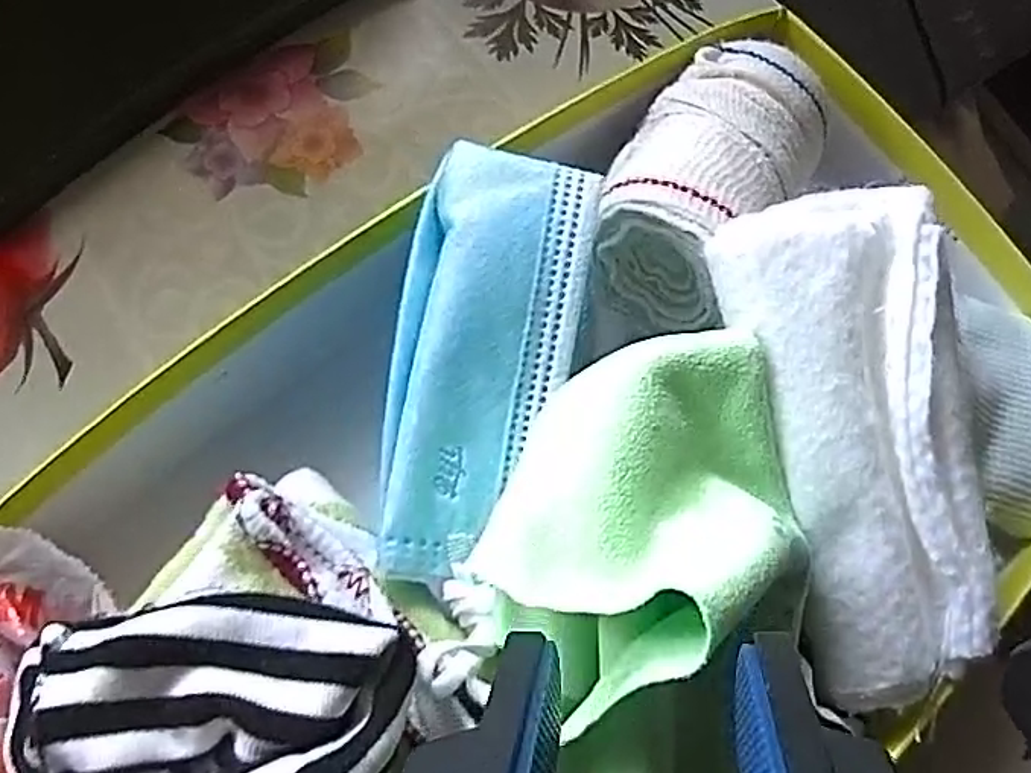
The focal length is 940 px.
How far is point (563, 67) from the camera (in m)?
0.25
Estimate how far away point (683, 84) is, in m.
0.21
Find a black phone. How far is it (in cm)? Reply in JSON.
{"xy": [158, 11], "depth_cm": 21.5}
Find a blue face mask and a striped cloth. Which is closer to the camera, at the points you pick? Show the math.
Blue face mask: at (479, 332), depth ≈ 17.1 cm
Striped cloth: at (204, 711), depth ≈ 12.7 cm
Compare the depths: 12.7 < 17.1
Answer: striped cloth
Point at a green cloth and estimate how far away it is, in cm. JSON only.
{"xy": [645, 501], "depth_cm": 15.9}
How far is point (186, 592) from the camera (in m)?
0.15
